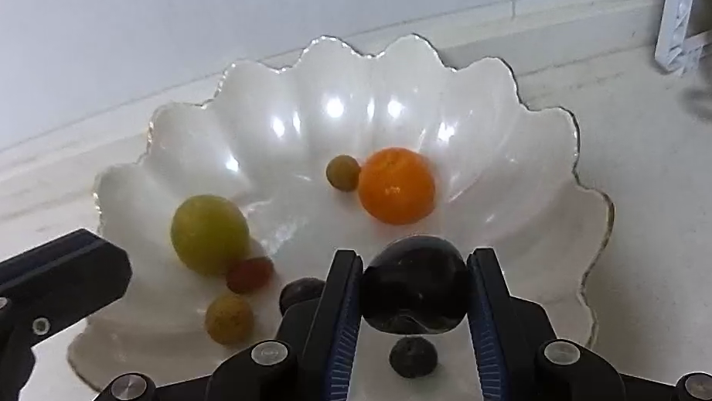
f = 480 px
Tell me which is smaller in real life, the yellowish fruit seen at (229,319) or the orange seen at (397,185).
The yellowish fruit.
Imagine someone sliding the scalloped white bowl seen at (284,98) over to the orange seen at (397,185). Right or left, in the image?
Right.
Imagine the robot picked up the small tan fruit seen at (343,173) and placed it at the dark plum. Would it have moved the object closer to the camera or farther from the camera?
Closer.
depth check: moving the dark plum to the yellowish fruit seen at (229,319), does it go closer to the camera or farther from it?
Farther.
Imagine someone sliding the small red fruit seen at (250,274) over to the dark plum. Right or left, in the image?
Right.
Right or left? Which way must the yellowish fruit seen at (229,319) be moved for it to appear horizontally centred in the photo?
Right.
